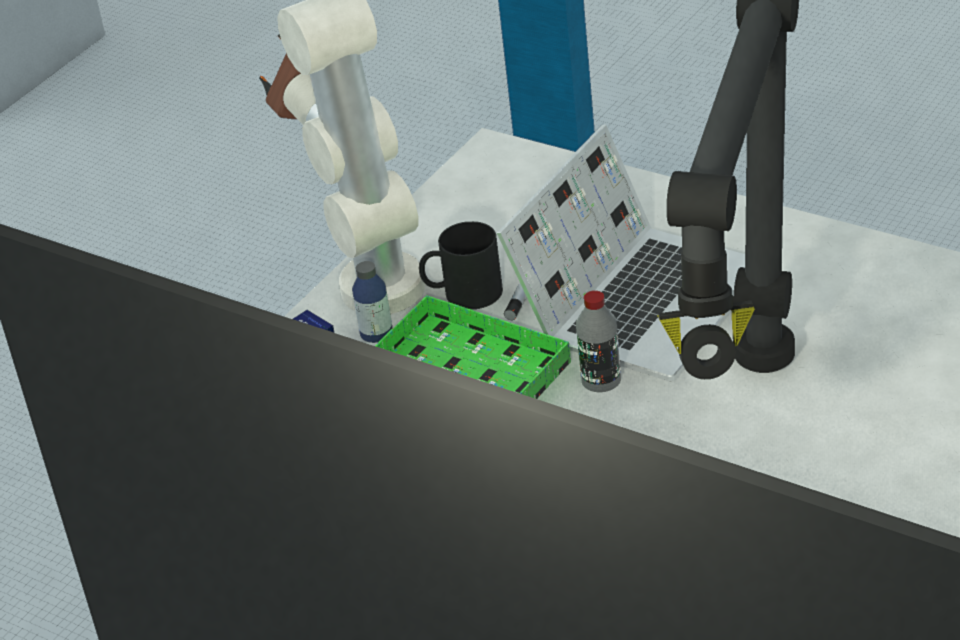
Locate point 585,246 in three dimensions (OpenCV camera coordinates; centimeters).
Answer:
(16.5, -11.5, 333.1)

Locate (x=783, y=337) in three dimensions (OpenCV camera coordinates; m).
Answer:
(0.452, 0.026, 3.169)

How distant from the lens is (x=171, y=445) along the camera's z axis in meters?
2.790

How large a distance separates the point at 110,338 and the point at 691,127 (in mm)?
2584

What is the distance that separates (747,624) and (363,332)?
1.118 metres

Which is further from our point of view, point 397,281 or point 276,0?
point 276,0

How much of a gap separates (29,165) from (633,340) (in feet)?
8.018

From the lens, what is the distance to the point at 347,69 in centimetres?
316.7

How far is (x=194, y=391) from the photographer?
2686mm

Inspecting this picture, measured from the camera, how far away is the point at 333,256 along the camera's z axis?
480.2 centimetres

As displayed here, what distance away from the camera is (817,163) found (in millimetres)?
4894

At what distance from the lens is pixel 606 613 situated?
2483mm

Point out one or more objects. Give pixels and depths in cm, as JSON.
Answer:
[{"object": "laptop", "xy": [603, 254], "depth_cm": 336.4}, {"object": "bottle", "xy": [371, 303], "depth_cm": 327.0}]

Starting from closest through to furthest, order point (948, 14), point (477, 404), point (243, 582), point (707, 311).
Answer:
point (477, 404), point (707, 311), point (243, 582), point (948, 14)

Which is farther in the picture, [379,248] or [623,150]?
[623,150]

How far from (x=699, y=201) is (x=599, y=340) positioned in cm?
53.4

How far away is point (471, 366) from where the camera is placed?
10.636 feet

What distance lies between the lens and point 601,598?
2472 mm
